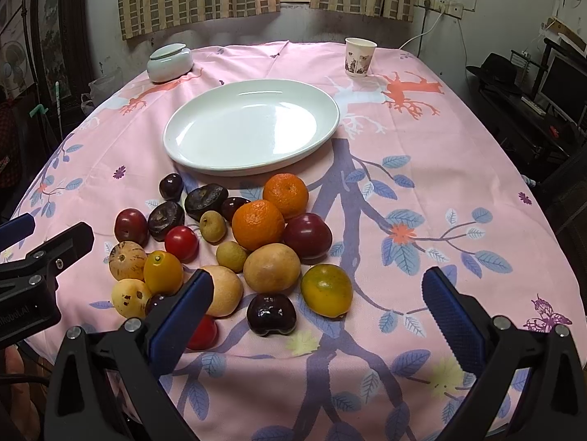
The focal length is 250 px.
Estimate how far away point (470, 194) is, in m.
0.275
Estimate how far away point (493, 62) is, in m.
0.887
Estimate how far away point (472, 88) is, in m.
1.165
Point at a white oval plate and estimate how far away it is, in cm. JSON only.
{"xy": [247, 127], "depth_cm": 35.6}
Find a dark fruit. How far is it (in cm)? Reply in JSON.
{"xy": [270, 312], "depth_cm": 16.2}
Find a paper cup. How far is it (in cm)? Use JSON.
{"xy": [359, 50], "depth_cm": 47.5}
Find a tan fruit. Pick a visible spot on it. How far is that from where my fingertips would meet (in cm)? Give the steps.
Where the fingertips would meet: pixel (320, 268), depth ≈ 12.9 cm
Tan fruit: pixel (272, 268), depth ≈ 17.8 cm
Ahead = object depth − fingertip depth = 17.8 − 12.9 = 4.9 cm
Right of the fingertips ≈ -3.5 cm
Down from the fingertips ≈ 1.4 cm
Distance = √(ahead² + right² + down²) = √(4.9² + (-3.5)² + 1.4²) = 6.2 cm
